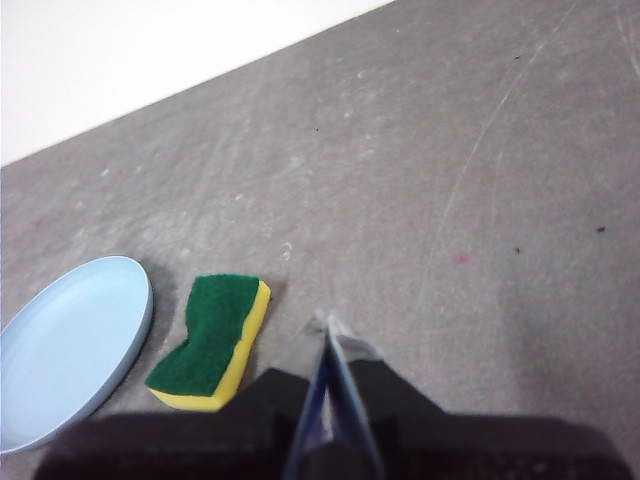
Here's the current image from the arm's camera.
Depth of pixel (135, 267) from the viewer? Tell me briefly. Pixel (135, 267) sits 45.0 centimeters from the camera.
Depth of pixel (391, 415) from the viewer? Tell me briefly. Pixel (391, 415) sits 7.2 centimeters from the camera.
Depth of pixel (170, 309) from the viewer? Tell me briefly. Pixel (170, 309) sits 42.7 centimeters from the camera.
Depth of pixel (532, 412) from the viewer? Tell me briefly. Pixel (532, 412) sits 24.5 centimeters from the camera.
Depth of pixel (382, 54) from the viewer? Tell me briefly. Pixel (382, 54) sits 59.1 centimeters from the camera.
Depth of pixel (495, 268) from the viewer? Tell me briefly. Pixel (495, 268) sits 31.2 centimeters from the camera.
